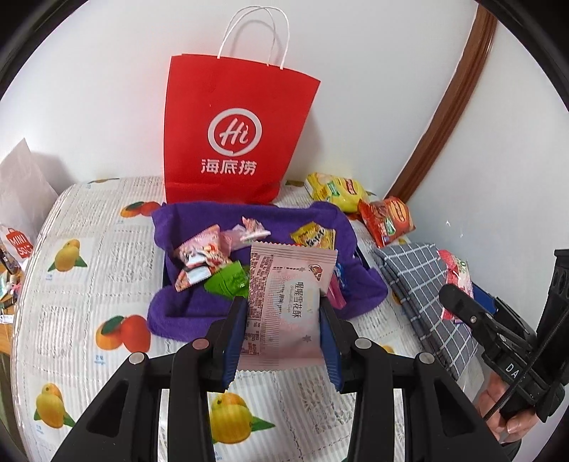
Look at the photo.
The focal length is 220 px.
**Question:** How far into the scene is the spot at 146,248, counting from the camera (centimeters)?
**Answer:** 29.7 centimeters

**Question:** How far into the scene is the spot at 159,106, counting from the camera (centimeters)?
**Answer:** 31.1 centimeters

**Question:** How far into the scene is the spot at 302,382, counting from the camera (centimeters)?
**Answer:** 23.6 centimeters

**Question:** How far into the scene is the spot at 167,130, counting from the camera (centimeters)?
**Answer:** 26.4 centimeters

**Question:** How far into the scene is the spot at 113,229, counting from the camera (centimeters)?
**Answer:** 29.6 centimeters

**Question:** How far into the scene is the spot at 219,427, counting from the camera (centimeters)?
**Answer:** 17.0 centimeters

